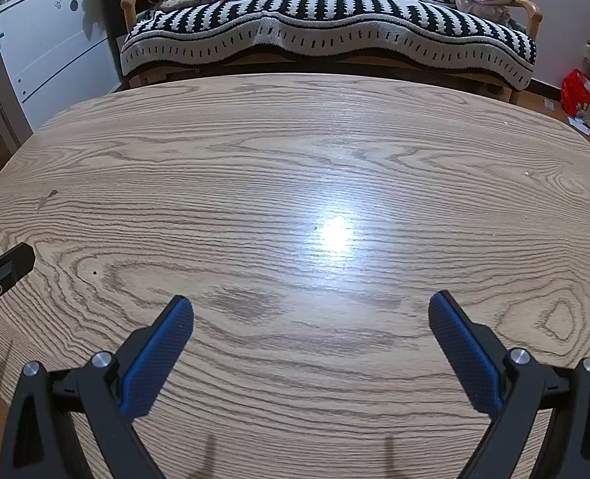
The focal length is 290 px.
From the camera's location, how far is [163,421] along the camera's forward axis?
14.9 centimetres

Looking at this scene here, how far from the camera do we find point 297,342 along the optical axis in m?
0.180

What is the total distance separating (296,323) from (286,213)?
9.5cm

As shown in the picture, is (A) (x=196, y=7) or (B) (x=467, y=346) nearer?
(B) (x=467, y=346)

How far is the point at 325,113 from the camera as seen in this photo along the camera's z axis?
33.2 cm

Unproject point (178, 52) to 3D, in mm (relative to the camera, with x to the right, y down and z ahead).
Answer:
(-433, -657, 827)

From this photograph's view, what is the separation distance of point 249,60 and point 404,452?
3.453 feet

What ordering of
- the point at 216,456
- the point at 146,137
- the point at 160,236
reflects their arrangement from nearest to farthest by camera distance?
1. the point at 216,456
2. the point at 160,236
3. the point at 146,137

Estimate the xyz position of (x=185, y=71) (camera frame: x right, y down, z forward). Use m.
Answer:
(-0.421, -0.616, 0.907)

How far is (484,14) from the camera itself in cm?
73.1

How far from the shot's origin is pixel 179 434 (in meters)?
0.145

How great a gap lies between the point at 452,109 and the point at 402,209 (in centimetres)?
22.7

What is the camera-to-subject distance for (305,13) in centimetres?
72.5

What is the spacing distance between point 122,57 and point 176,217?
3.551 feet

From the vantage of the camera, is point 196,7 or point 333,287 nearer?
point 333,287

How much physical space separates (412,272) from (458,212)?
8.2cm

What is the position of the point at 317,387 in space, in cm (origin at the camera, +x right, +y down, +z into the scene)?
(1.3, 9.1, 16.2)

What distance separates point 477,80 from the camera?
80.7 cm

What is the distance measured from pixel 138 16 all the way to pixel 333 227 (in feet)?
4.139

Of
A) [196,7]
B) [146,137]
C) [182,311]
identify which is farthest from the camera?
[196,7]

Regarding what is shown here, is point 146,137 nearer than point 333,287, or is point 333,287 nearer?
point 333,287

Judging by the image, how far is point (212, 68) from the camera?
87.8 centimetres

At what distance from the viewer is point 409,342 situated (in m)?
0.174
